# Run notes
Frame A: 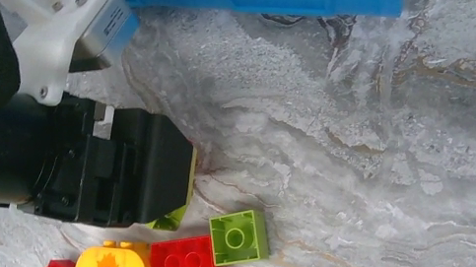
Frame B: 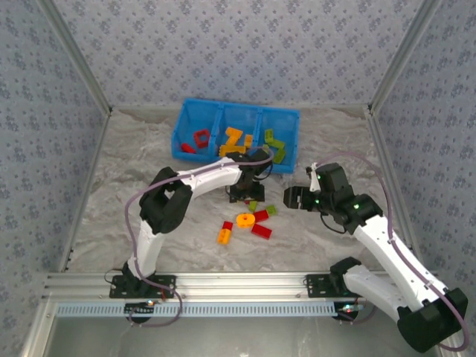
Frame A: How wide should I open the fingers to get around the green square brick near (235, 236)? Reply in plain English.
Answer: It's about 36 millimetres across.
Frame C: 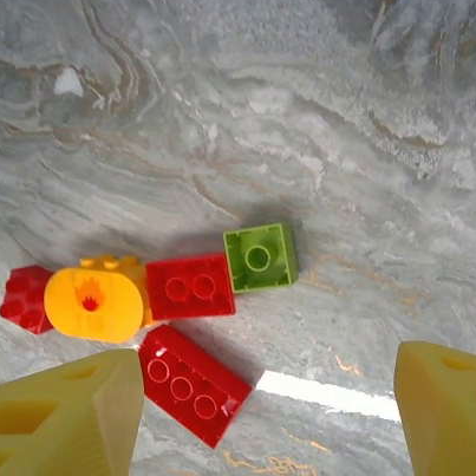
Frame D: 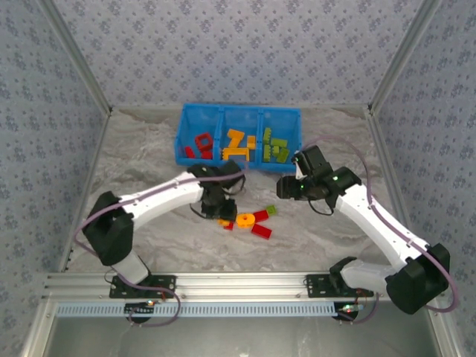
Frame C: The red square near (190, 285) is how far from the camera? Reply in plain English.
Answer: Depth: 244 millimetres.
